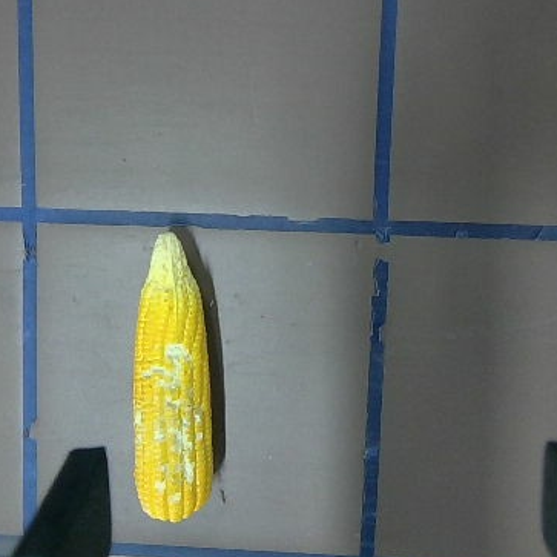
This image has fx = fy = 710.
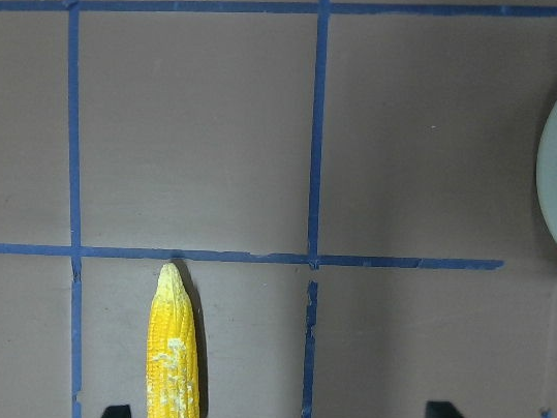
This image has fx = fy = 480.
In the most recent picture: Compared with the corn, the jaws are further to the right in the image.
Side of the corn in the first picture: left.
